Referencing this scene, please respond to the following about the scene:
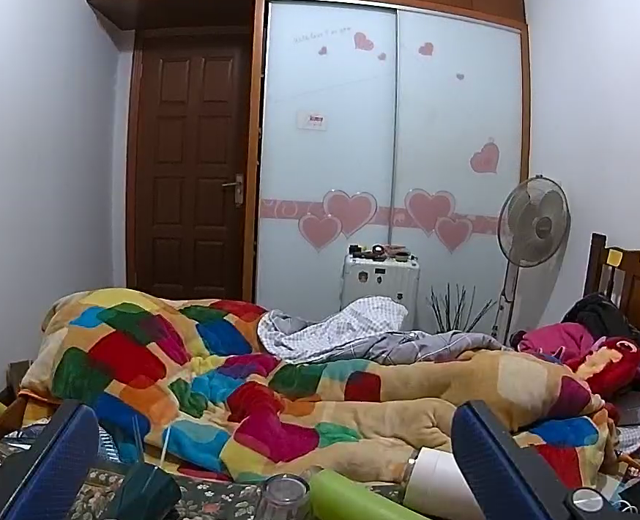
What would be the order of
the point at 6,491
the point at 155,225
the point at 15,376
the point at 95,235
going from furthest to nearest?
the point at 155,225, the point at 95,235, the point at 15,376, the point at 6,491

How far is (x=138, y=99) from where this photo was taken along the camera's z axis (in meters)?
2.795

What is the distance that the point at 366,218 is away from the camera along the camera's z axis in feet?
7.908

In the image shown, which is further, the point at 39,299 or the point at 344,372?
the point at 39,299

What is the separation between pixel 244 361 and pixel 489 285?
180.2 centimetres

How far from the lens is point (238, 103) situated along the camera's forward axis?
2843 mm

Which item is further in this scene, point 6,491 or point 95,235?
point 95,235

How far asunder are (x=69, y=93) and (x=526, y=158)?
2.600 m

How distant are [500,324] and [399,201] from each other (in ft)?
2.785

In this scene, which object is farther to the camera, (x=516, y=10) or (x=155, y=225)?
(x=155, y=225)

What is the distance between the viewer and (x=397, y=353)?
1066 mm

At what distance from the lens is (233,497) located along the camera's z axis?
0.525 metres

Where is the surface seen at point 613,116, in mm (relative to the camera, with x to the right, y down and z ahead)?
(1266, -619, 1560)

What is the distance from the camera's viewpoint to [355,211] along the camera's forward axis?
2.403m

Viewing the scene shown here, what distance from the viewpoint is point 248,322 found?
130.5cm

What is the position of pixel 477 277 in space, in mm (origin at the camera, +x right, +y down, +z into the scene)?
(898, 91, 2465)

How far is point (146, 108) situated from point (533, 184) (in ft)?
8.027

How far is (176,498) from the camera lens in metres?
0.472

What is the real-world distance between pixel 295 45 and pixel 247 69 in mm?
674

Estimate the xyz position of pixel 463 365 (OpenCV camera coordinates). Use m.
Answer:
(0.316, 0.225, 0.935)

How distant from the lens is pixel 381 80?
2294 millimetres

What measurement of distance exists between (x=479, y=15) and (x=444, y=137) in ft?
2.606

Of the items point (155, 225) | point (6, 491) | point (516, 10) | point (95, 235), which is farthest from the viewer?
point (155, 225)
